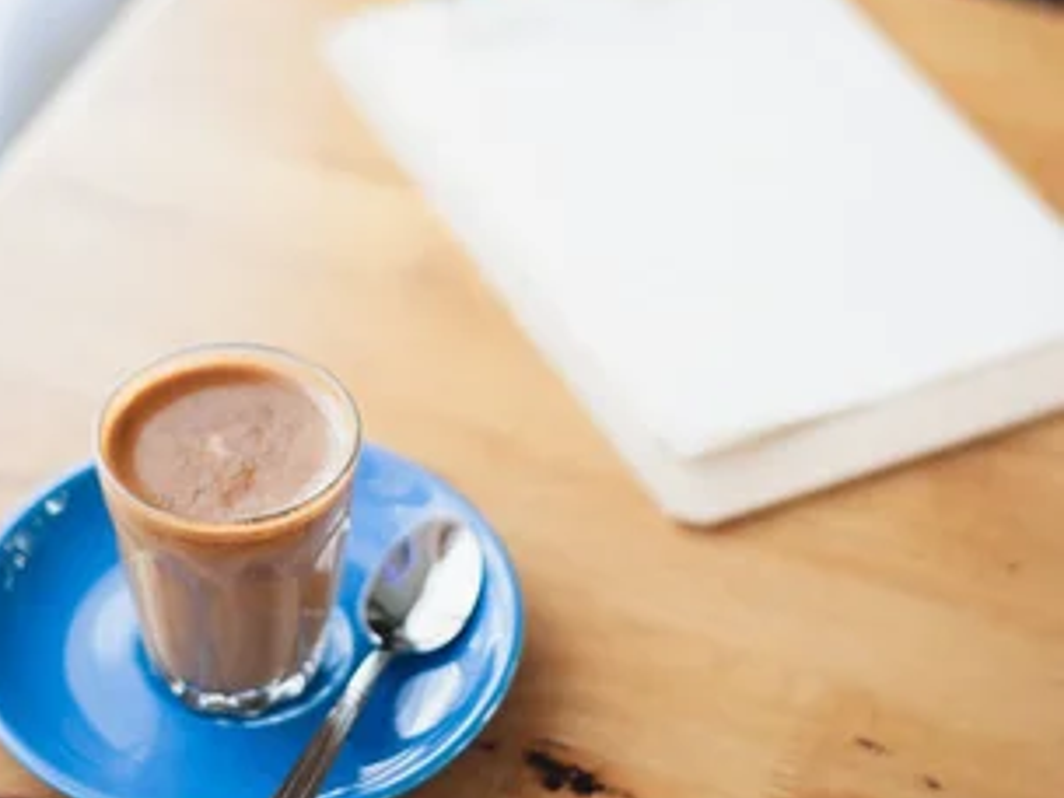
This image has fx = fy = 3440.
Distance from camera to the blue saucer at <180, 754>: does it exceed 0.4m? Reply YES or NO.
YES.
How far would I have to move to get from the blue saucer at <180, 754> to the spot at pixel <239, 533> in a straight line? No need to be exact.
Approx. 0.07m.
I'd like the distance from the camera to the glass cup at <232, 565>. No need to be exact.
Approx. 0.85m.
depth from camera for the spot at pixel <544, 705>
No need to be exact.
Approx. 0.89m.
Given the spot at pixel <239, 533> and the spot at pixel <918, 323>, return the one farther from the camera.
The spot at pixel <918, 323>.
